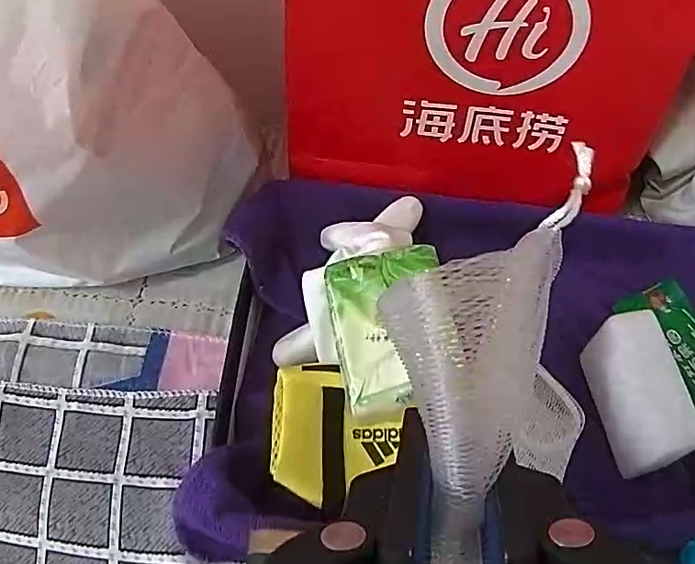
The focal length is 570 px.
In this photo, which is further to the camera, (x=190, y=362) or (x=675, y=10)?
(x=190, y=362)

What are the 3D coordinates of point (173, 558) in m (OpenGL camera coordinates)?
(-0.088, -0.129, -0.238)

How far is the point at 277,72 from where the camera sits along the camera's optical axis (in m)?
0.36

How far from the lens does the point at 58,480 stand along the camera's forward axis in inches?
10.16

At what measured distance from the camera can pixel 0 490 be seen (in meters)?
0.25

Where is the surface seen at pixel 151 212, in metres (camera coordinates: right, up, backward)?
(-0.106, 0.037, -0.291)

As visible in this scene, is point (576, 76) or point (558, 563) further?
point (576, 76)

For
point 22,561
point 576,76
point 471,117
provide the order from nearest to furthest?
point 22,561
point 576,76
point 471,117

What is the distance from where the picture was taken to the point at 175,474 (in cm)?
26.4

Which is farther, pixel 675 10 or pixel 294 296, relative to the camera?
pixel 294 296

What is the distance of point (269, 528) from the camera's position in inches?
8.47

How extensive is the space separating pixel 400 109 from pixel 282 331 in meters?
0.14

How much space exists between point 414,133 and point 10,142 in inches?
8.49

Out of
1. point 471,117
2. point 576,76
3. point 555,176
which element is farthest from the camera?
point 555,176

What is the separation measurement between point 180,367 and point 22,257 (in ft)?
0.36

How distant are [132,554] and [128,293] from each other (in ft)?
0.51

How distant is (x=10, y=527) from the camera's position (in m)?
0.24

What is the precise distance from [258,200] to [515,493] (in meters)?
0.27

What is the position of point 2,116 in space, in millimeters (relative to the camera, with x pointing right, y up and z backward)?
(-147, 66, -196)

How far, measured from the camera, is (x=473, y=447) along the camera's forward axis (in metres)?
0.10

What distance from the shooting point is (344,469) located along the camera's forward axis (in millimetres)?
245

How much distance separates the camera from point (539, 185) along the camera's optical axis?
0.34m

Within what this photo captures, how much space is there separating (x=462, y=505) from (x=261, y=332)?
21.6cm
